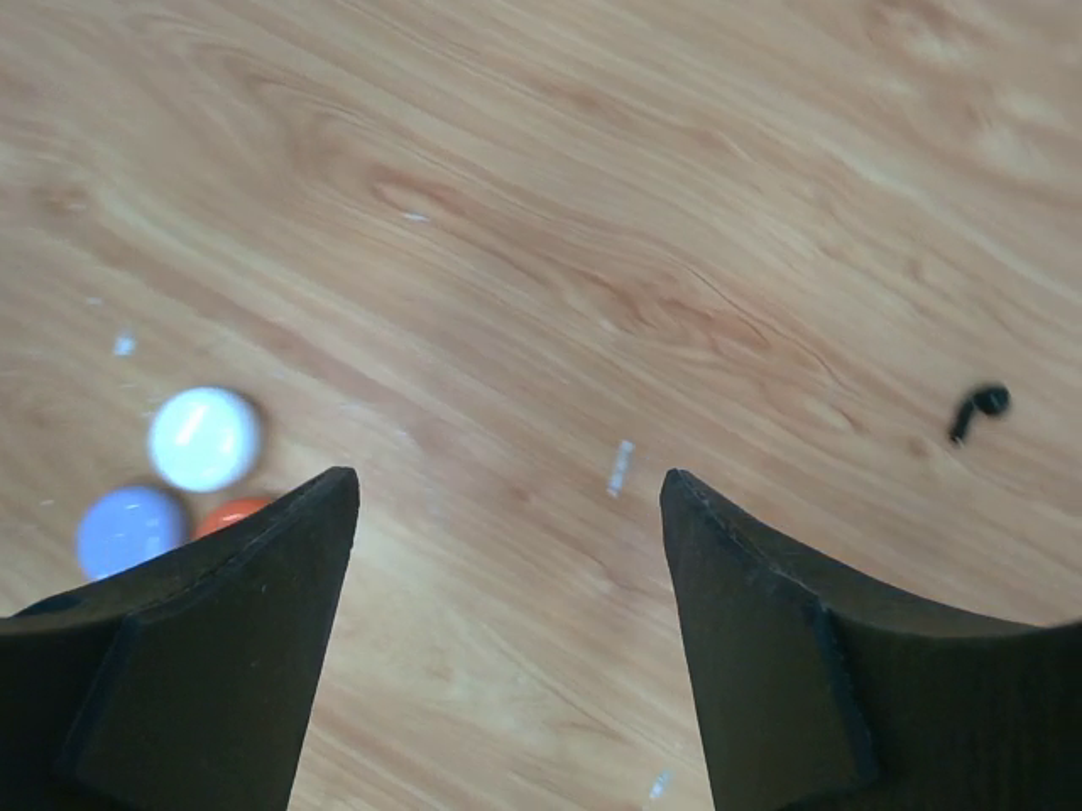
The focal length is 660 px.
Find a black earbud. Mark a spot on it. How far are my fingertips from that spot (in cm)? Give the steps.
Where the fingertips would meet: pixel (507, 487), depth ≈ 14.9 cm
Black earbud: pixel (989, 401), depth ≈ 29.5 cm
Forward = object depth − fingertip depth = 29.5 − 14.9 = 14.6 cm
Right of the fingertips ≈ 21.2 cm
Down from the fingertips ≈ -2.0 cm
Straight-line distance = √(forward² + right² + down²) = √(14.6² + 21.2² + (-2.0)²) = 25.8 cm
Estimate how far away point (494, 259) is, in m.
0.32
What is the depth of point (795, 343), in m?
0.30
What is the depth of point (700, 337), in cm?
30.8
